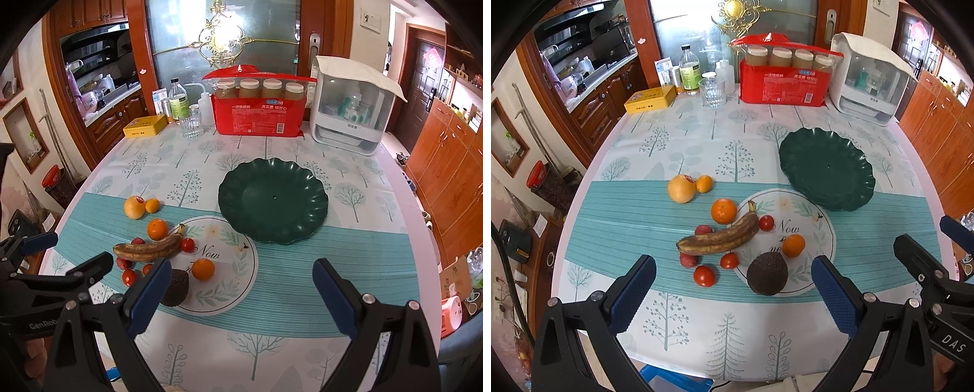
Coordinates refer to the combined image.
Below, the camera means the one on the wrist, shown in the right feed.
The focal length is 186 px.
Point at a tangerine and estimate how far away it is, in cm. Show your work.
Location: (724, 210)
Opposite edges: (710, 211), (736, 211)
Size in pixels = 736 - 710 = 26 px
Real size ≈ 4.5 cm
Depth = focal length · real size / size in pixels = 186 · 4.5 / 26 = 32.2 cm
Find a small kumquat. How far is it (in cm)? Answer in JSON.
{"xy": [704, 183], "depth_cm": 35.3}
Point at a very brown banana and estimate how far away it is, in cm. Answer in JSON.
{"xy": [719, 238], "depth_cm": 27.6}
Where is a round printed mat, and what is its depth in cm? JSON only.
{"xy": [811, 208], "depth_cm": 34.2}
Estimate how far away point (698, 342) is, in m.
0.234
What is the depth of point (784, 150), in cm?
39.1
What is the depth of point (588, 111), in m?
0.981
